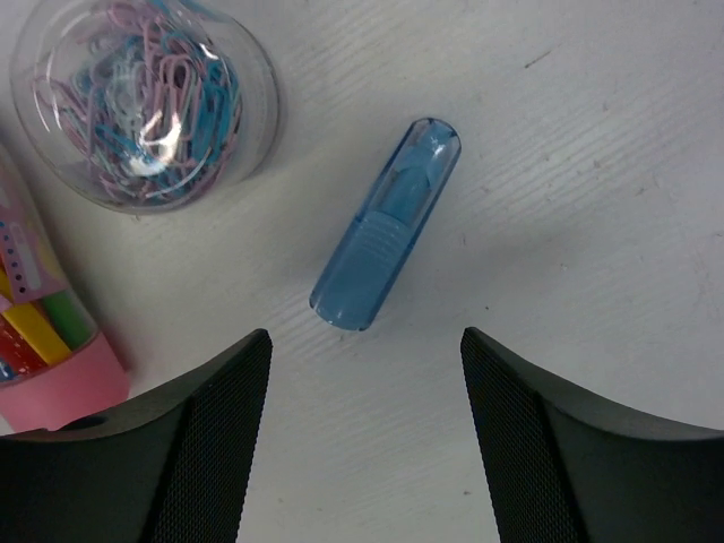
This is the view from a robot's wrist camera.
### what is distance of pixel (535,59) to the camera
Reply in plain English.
151 millimeters or so.

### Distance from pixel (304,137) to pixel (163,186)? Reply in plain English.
Approximately 58 millimeters.

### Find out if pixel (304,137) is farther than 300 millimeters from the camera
No.

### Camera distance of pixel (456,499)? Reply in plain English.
About 220 millimeters.

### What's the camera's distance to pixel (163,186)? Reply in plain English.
Depth: 122 millimeters.

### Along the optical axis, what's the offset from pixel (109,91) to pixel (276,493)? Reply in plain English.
Approximately 109 millimeters.

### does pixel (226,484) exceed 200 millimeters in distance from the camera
No.

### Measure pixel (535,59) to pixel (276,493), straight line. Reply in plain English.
About 223 millimeters.

